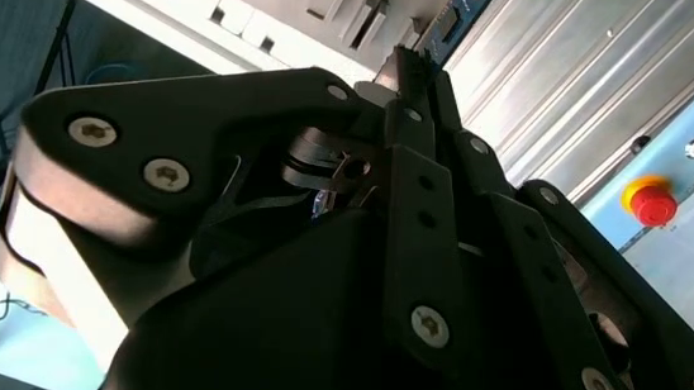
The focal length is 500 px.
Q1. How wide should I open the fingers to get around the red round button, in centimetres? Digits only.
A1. 3

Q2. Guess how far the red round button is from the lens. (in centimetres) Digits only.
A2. 35

